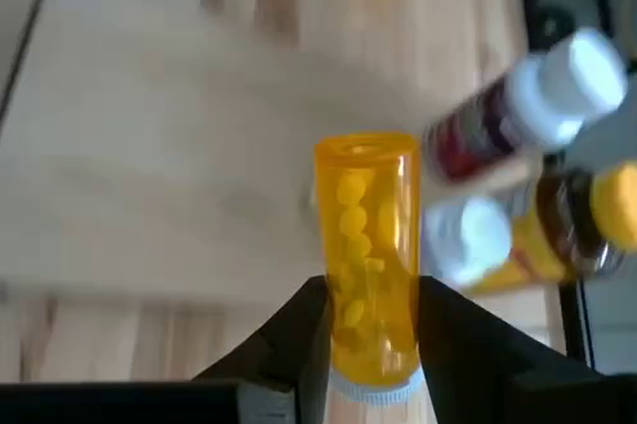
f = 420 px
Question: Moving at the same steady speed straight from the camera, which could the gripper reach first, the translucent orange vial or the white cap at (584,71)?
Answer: The translucent orange vial

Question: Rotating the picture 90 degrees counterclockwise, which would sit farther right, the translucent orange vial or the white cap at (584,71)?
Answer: The translucent orange vial

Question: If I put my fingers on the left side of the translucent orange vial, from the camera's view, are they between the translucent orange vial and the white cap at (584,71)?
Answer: No

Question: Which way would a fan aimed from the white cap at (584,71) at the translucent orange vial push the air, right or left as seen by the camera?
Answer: Left

